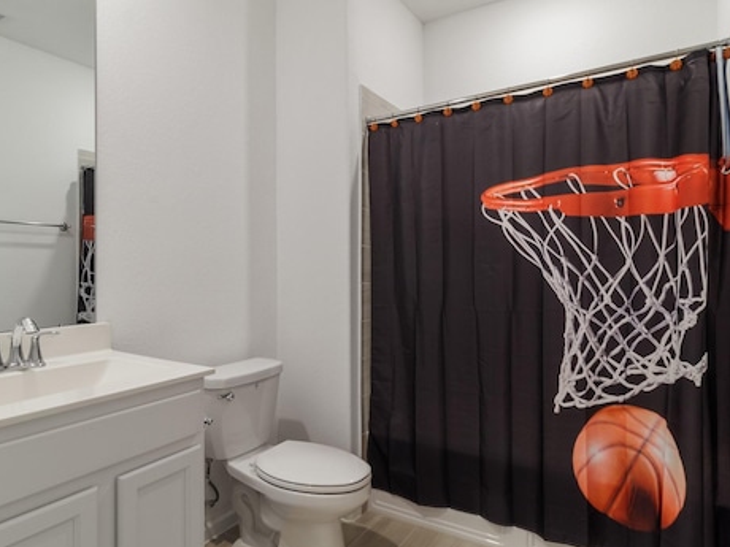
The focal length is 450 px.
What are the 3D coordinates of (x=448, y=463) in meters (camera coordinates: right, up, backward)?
(0.37, -0.85, -1.98)

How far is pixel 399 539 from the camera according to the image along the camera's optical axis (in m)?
1.95

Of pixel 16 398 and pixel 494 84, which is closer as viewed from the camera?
pixel 16 398

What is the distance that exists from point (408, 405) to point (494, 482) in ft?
1.58

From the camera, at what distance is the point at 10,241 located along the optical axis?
4.72 feet

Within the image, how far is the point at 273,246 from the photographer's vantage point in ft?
7.65

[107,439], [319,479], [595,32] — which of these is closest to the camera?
[107,439]

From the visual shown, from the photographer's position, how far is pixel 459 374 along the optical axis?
1.96 m

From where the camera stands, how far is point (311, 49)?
226cm

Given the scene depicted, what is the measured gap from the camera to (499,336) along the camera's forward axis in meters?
1.87

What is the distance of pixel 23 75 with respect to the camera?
147cm

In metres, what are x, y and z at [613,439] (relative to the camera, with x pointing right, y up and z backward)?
(0.92, -0.62, -1.66)

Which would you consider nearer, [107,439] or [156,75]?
[107,439]

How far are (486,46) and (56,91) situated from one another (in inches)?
85.2

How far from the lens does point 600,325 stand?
66.0 inches

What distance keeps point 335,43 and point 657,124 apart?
142 centimetres

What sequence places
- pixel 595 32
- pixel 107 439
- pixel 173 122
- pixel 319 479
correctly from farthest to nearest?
pixel 595 32
pixel 173 122
pixel 319 479
pixel 107 439

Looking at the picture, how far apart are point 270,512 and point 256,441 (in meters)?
0.28

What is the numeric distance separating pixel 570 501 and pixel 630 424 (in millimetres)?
383

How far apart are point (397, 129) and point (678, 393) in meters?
1.56

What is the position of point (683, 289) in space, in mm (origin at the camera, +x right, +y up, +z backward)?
(1079, -56, -1542)

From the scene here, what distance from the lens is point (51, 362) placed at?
1.42 m
